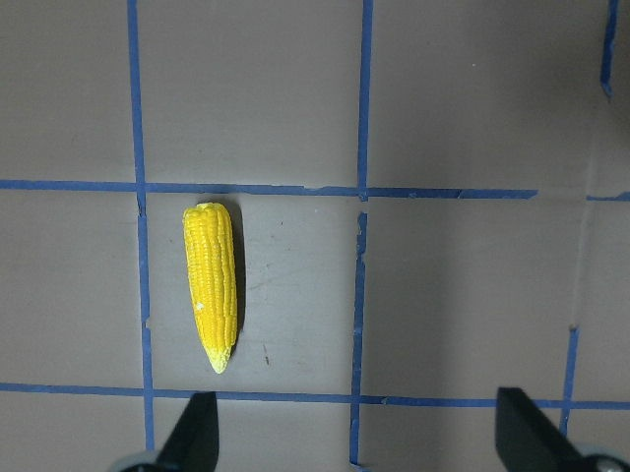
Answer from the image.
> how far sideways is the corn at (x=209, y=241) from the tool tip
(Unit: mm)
124 millimeters to the left
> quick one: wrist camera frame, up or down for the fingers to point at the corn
Up
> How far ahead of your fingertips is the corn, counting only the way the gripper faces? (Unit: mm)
302 millimeters
